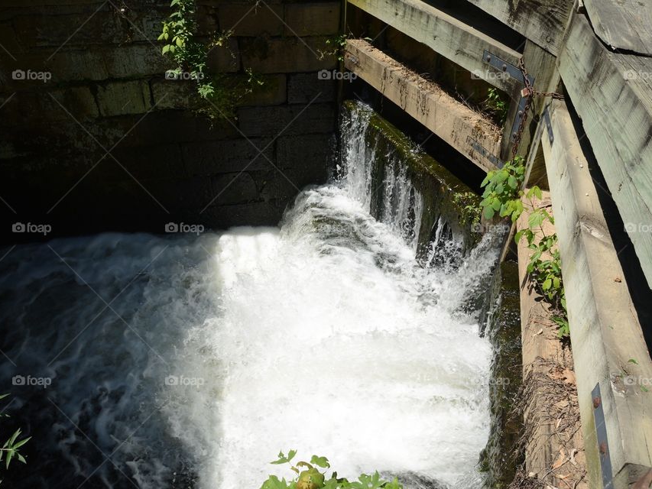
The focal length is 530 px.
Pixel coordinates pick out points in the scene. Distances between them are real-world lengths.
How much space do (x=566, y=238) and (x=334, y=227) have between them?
132 inches

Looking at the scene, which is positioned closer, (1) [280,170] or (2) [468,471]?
(2) [468,471]

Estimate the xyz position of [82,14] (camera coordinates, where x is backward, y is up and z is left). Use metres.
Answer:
(-4.88, 2.15, 2.27)

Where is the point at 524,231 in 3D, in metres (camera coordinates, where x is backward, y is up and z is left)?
(-2.99, 0.07, -1.13)

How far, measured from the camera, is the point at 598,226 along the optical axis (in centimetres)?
212

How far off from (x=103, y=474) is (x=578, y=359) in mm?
3508

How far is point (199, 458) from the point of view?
12.6 ft

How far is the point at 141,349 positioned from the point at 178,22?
10.1ft

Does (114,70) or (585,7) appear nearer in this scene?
(585,7)

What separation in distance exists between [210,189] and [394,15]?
2908mm

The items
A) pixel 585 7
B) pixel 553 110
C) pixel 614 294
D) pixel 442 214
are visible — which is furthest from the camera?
pixel 442 214

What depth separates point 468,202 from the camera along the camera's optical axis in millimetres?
4187

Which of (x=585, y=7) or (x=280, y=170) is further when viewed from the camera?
(x=280, y=170)

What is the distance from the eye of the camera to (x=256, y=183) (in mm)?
6288

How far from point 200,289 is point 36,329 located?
1.61 m

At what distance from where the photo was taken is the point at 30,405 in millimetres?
4429

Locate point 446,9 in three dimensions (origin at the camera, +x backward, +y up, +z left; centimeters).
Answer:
(-421, 188, -96)

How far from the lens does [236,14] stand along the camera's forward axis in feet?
16.9

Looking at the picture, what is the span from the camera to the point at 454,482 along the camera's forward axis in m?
3.24

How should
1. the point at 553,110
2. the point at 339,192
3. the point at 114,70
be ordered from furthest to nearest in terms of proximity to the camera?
the point at 339,192, the point at 114,70, the point at 553,110

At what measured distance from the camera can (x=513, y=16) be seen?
3.20 meters

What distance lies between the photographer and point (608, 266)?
6.46 ft

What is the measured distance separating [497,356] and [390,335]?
4.01 ft
